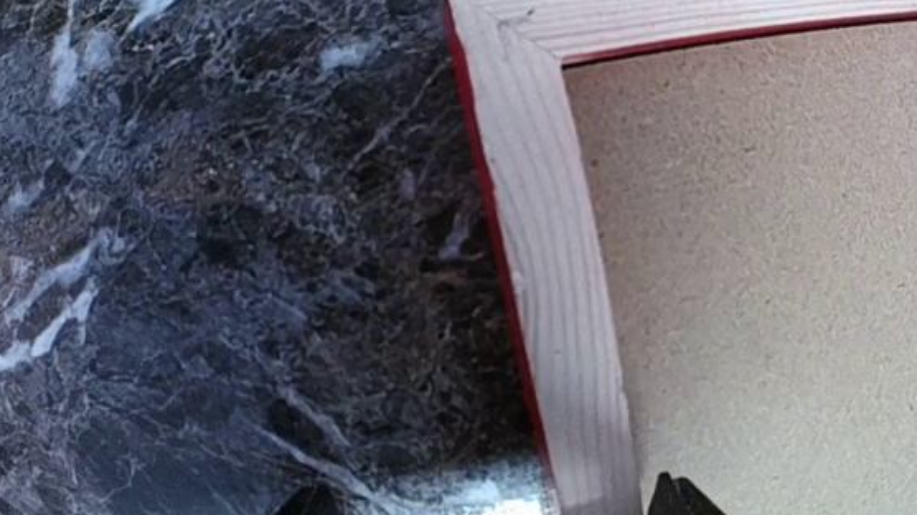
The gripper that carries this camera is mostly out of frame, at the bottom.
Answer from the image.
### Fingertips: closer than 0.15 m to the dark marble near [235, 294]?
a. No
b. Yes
b

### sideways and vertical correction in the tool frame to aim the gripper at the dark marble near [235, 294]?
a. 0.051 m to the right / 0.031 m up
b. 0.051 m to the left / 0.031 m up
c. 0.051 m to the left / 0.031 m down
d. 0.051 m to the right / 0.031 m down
b

